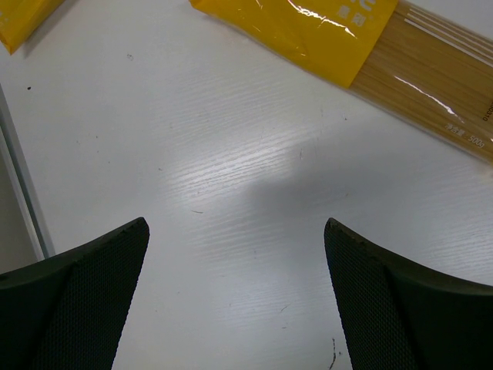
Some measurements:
Query: How far left/right must the TCP travel to sit in line with the yellow packet at x=21, y=15?
Result: 215 mm to the left.
